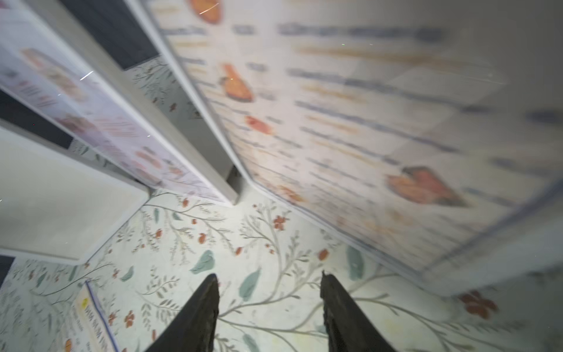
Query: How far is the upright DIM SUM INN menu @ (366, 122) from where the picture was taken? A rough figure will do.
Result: 71 millimetres.
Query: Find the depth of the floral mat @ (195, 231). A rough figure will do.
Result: 232 millimetres.
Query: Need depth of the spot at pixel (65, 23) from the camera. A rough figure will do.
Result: 92 millimetres.
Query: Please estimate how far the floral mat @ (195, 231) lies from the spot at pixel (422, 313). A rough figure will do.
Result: 215 millimetres.
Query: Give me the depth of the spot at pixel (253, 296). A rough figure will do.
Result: 177 millimetres.
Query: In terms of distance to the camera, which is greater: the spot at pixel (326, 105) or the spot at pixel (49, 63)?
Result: The spot at pixel (49, 63).
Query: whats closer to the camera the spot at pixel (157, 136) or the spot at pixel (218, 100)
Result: The spot at pixel (218, 100).
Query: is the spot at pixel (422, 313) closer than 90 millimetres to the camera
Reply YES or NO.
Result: NO.
